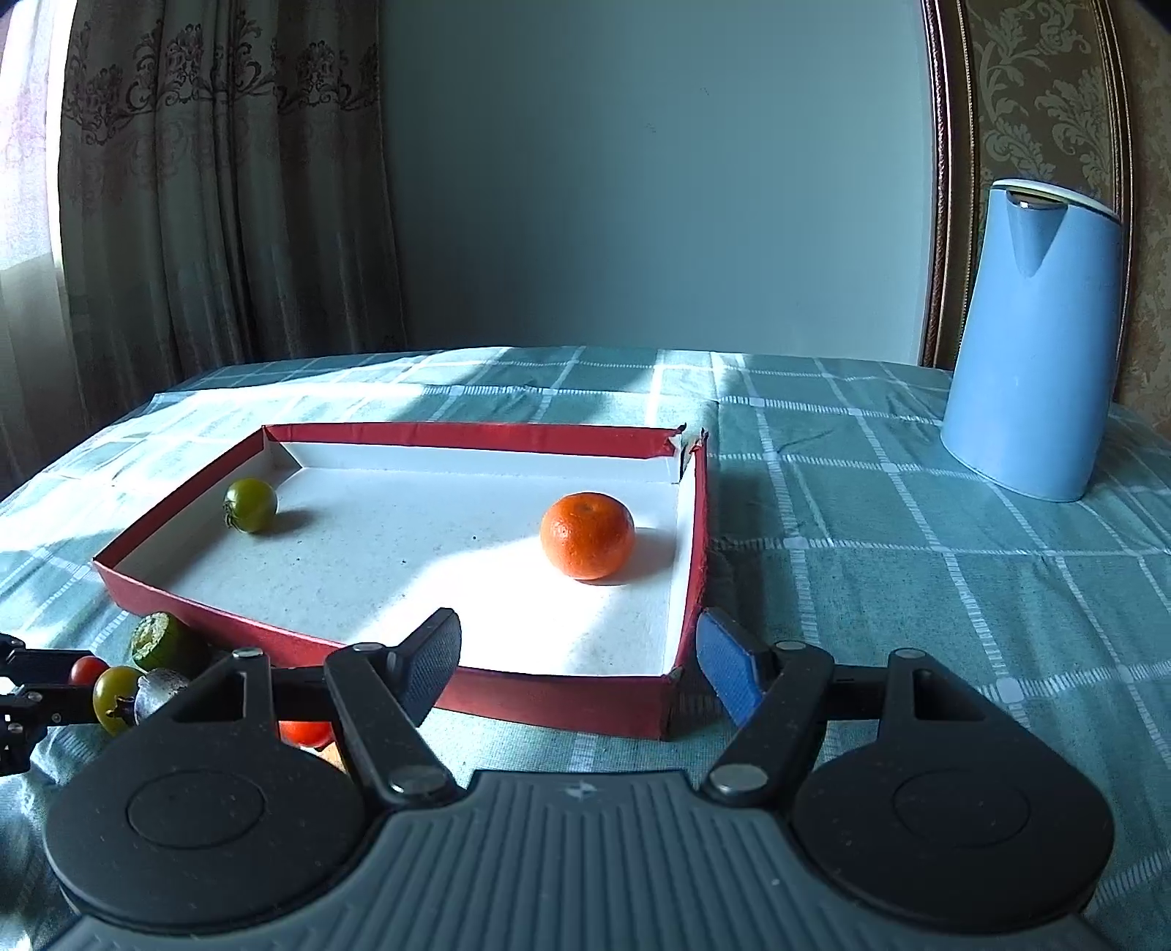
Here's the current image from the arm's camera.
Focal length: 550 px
Edge to edge, the orange at x=587, y=529 spans 1.7 inches.
Seen from the camera, the orange at x=587, y=529 lies at a depth of 9.7 inches.
Out of the blue kettle and the red tomato at x=302, y=734, closest to the camera is the red tomato.
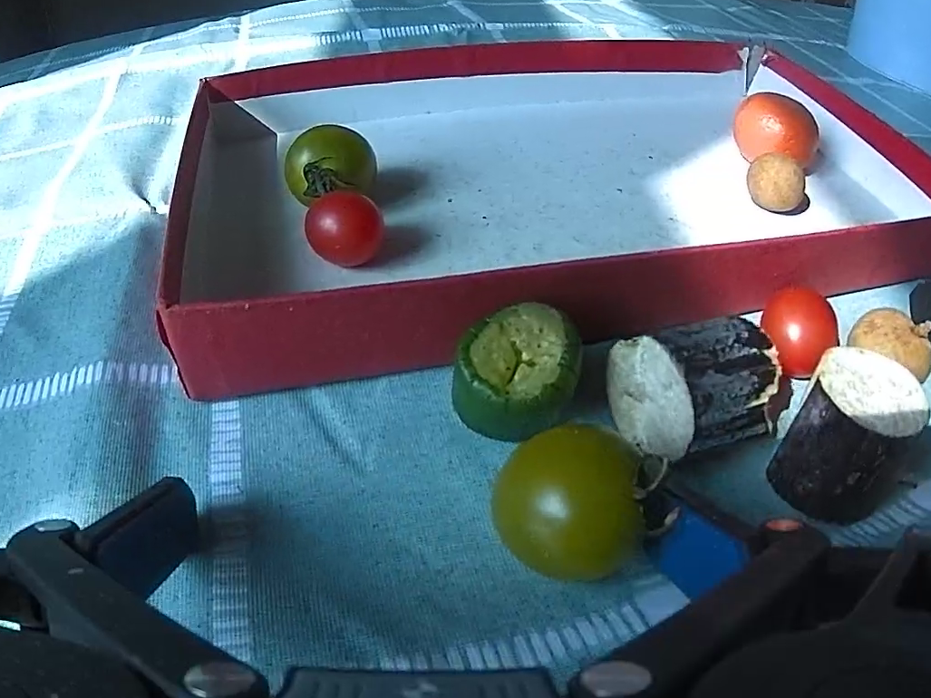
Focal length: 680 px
Edge to edge, the red cherry tomato at x=344, y=223 spans 1.0 inches.
Seen from the camera, the green tomato at x=566, y=506 lies at a depth of 4.9 inches.
Out of the red cherry tomato at x=344, y=223 and the green fruit at x=516, y=366, closest to the camera is the green fruit.
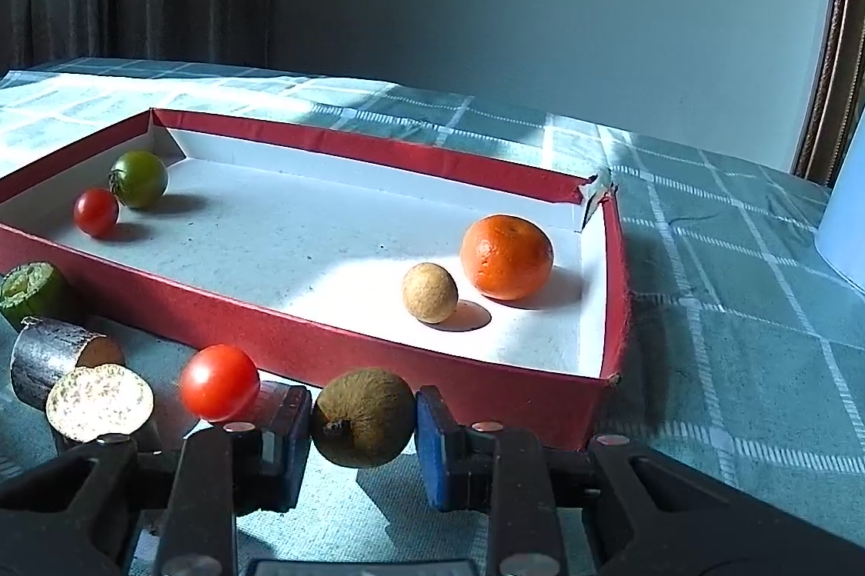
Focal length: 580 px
Edge to edge, the small brown round fruit at x=429, y=289 spans 0.9 inches.
Seen from the camera, the shallow red cardboard tray lies at a depth of 7.0 inches.
Out of the green fruit at x=138, y=174 and the small brown round fruit at x=429, y=289, closest to the camera is the small brown round fruit.
